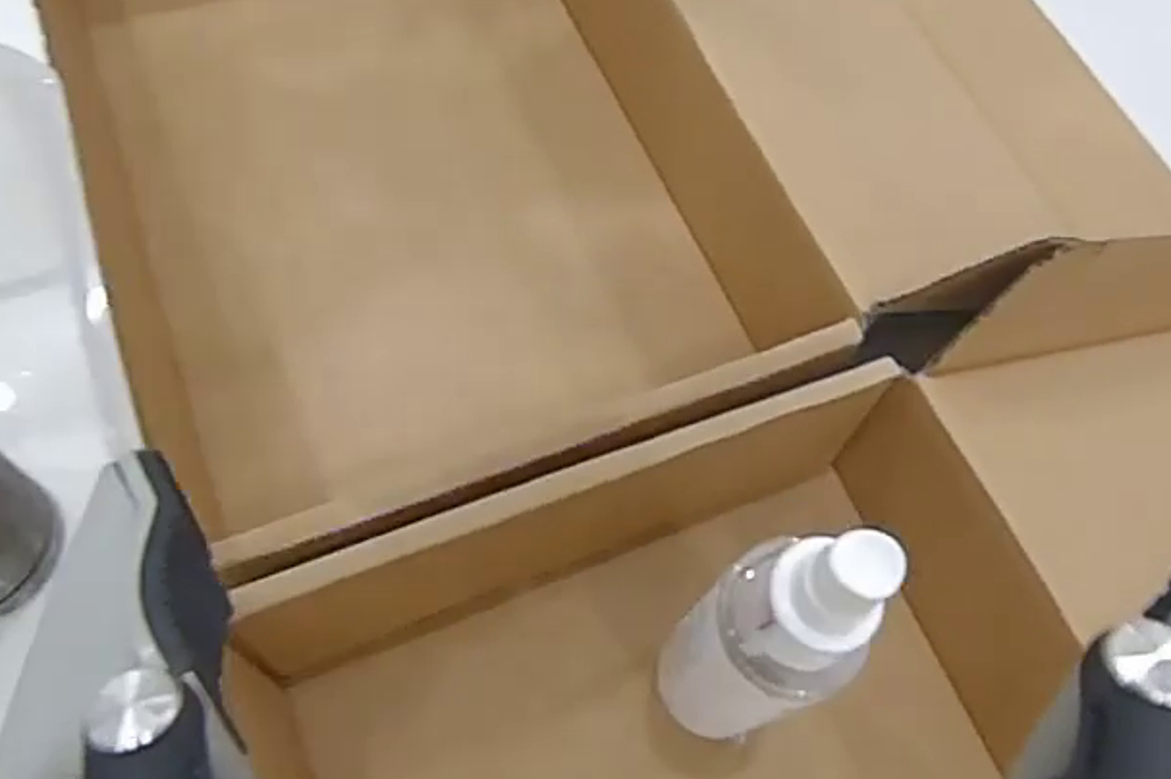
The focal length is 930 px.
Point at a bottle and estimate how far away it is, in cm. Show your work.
Location: (780, 637)
Endpoints: (726, 574), (844, 685)
Apparent size = √((844 - 726)² + (685 - 574)²) = 162 px
Actual size ≈ 3.8 cm
Depth = focal length · actual size / apparent size = 930 · 3.8 / 162 = 21.8 cm
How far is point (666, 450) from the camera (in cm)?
26.8
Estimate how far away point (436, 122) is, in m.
0.390
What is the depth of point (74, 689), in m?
0.089
